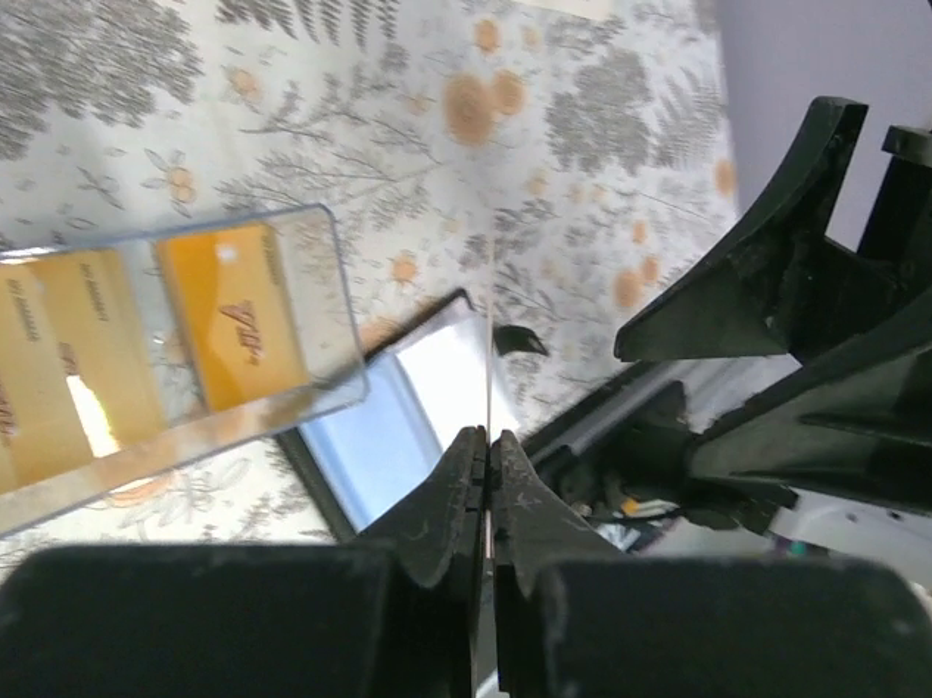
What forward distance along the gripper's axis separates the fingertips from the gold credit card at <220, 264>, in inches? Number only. 6.1
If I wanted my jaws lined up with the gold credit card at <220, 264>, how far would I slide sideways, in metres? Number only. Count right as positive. -0.133
